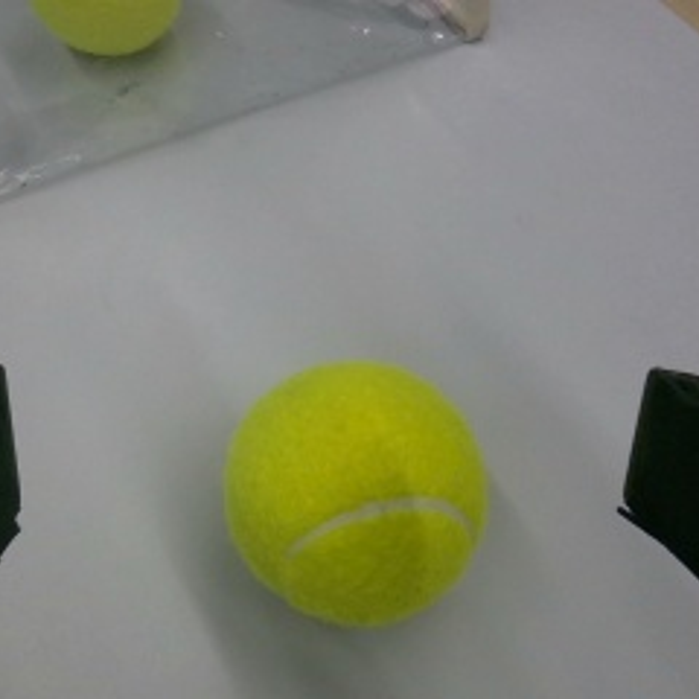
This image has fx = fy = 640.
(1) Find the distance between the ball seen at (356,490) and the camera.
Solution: 13.4 centimetres or so.
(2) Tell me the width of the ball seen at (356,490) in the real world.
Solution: 6.3 centimetres
